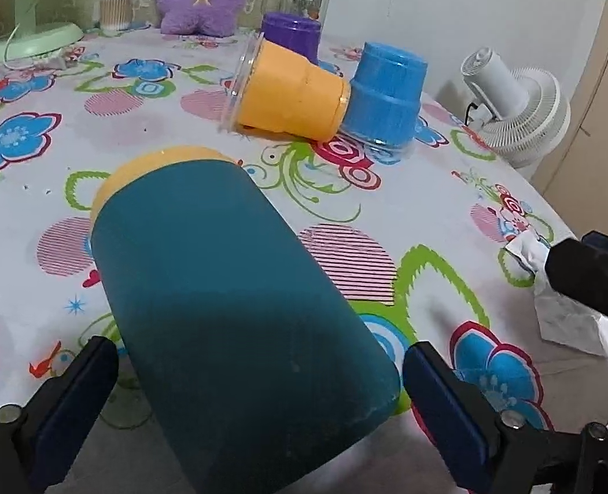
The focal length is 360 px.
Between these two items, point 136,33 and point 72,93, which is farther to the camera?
point 136,33

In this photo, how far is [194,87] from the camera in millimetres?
303

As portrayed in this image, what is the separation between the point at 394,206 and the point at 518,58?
0.956 m

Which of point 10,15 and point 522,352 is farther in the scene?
point 10,15

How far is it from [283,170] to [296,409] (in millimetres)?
180

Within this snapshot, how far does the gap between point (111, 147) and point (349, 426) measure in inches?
8.68

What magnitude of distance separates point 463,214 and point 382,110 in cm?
9.8

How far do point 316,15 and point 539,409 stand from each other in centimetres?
55.5

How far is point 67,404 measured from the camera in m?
0.068

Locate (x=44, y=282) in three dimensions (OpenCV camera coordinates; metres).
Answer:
(-0.113, 0.017, 0.126)

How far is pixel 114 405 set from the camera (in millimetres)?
102

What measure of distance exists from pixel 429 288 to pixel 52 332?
180 millimetres

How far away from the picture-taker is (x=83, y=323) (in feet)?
0.394

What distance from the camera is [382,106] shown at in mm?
249

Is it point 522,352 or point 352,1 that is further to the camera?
point 352,1

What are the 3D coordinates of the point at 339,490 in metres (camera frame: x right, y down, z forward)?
(0.015, 0.083, 0.101)

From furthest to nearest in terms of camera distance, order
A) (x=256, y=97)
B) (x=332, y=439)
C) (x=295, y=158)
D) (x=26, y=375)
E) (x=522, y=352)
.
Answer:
(x=295, y=158)
(x=256, y=97)
(x=522, y=352)
(x=26, y=375)
(x=332, y=439)

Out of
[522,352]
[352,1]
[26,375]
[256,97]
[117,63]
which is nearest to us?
[26,375]

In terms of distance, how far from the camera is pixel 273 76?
213 millimetres

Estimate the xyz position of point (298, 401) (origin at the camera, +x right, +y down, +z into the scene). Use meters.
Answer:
(-0.001, 0.032, 0.069)

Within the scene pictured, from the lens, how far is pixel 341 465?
108 mm

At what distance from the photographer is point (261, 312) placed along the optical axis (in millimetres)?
80

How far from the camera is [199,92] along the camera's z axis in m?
0.294
